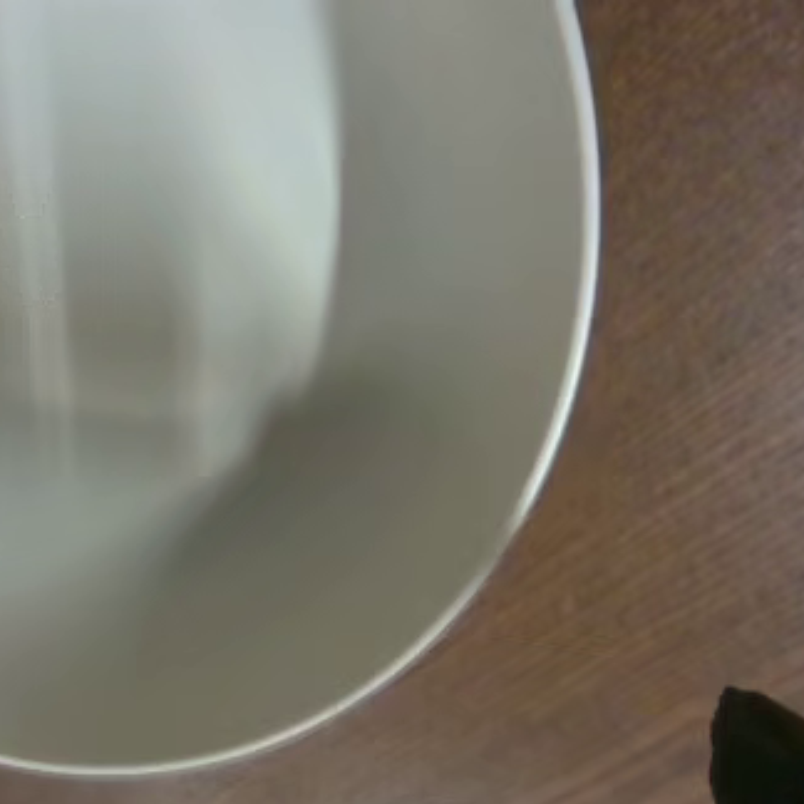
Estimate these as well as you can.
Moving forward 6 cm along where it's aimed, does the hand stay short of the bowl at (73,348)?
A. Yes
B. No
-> A. Yes
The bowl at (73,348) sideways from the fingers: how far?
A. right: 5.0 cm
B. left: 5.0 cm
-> B. left: 5.0 cm
